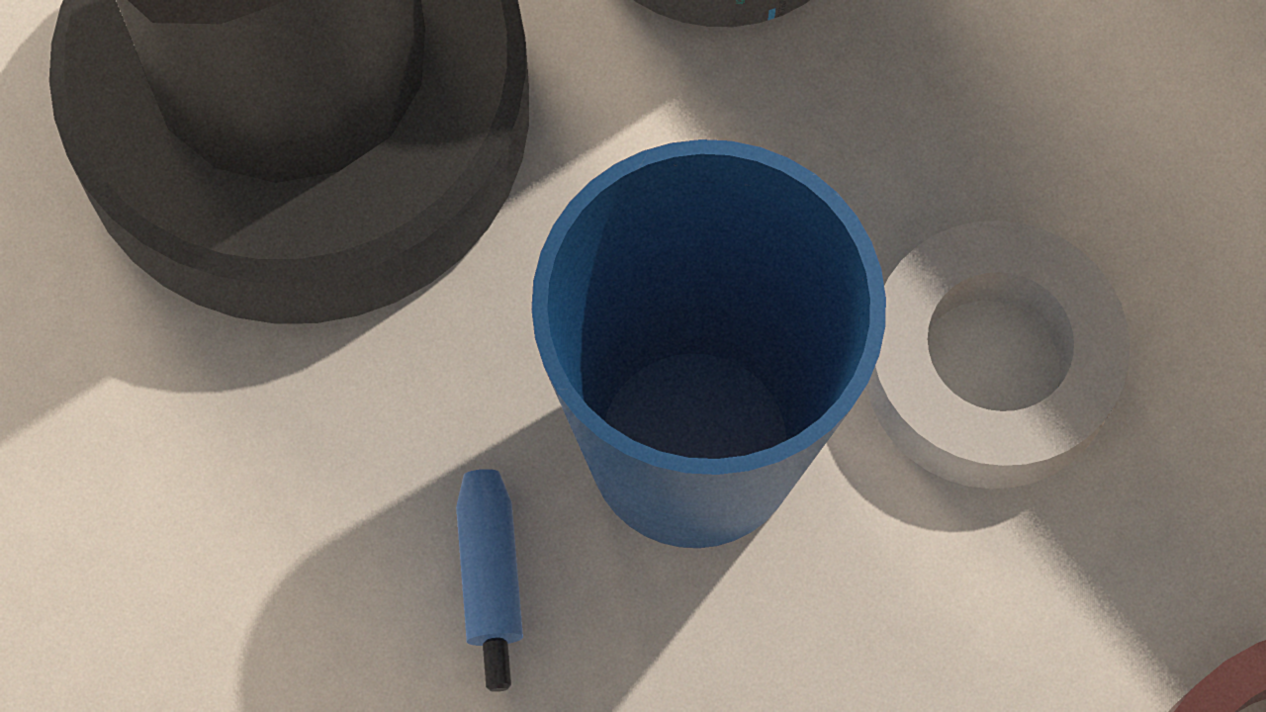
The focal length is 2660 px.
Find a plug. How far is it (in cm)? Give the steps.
Location: (489, 572)
Opposite edges: (481, 470), (498, 691)
Size in the image = sqrt((498 - 481)^2 + (691 - 470)^2) = 222 px
Physical size ≈ 4.8 cm
Distance = focal length * physical size / size in the image = 2660 * 4.8 / 222 = 57.5 cm
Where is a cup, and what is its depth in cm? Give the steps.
Location: (706, 332)
Opposite edges: (589, 469), (809, 170)
Size in the image = sqrt((809 - 589)^2 + (469 - 170)^2) = 371 px
Physical size ≈ 7.6 cm
Distance = focal length * physical size / size in the image = 2660 * 7.6 / 371 = 54.5 cm
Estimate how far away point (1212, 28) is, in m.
0.625
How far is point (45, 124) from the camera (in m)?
0.615
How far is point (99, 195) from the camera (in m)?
0.575
